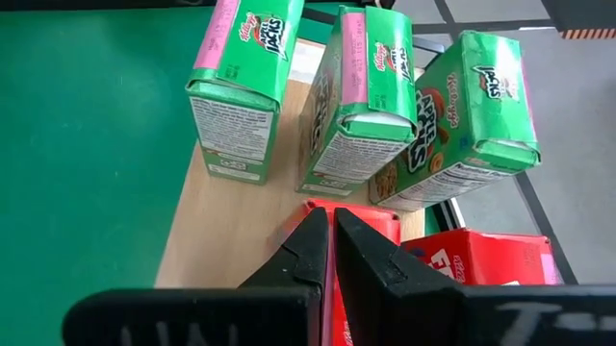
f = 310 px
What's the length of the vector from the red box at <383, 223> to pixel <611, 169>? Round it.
217 centimeters
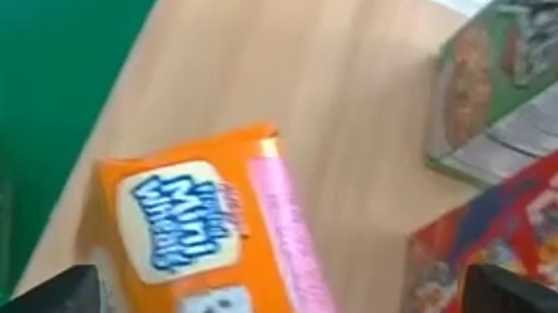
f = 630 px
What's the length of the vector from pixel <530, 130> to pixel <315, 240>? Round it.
10 centimeters
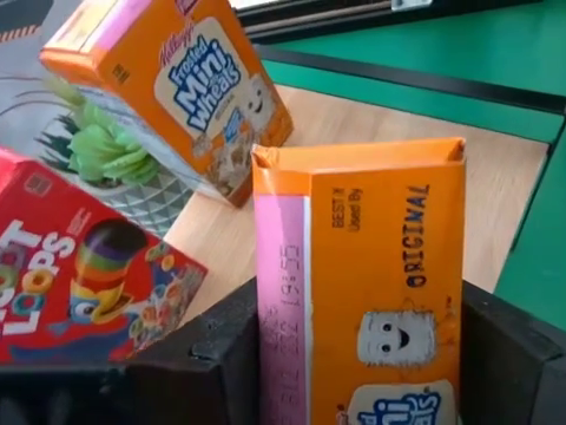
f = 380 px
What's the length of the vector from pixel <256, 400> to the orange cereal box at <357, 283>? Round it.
3 centimeters
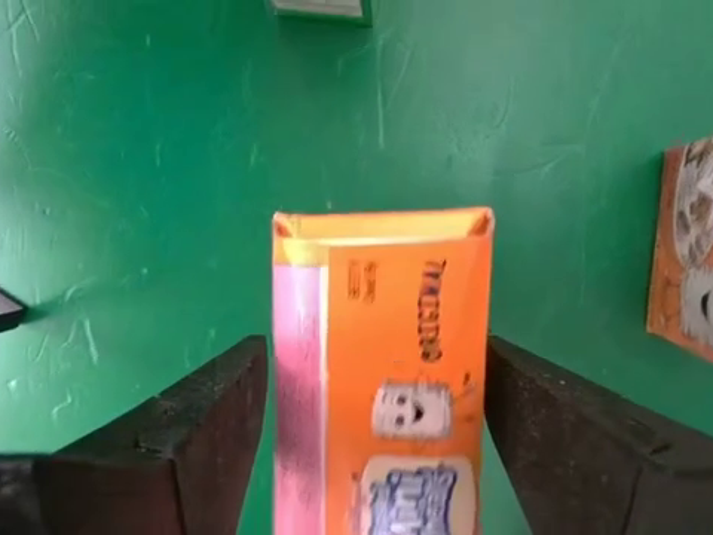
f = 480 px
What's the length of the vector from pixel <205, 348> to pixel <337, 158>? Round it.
11 centimeters
